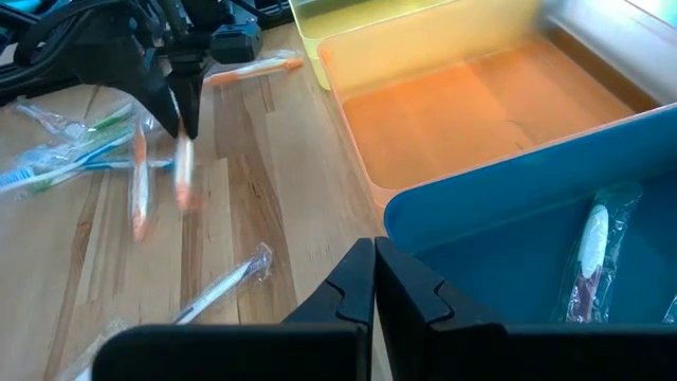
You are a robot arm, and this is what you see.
Is pixel (442, 302) or is pixel (149, 163) the farther one from the camera? -> pixel (149, 163)
Work out how far pixel (581, 123) is from the camera's viewpoint. Use cm. Roughly is fine. -> 29 cm
pixel (91, 345) vs pixel (103, 268), which is further away -> pixel (103, 268)
What depth does the camera see pixel (400, 31) at? Use cm. Roughly is fine. -> 32 cm
How far is it from pixel (156, 33) over to pixel (149, 163)? Use cm. Roughly is fine. -> 12 cm
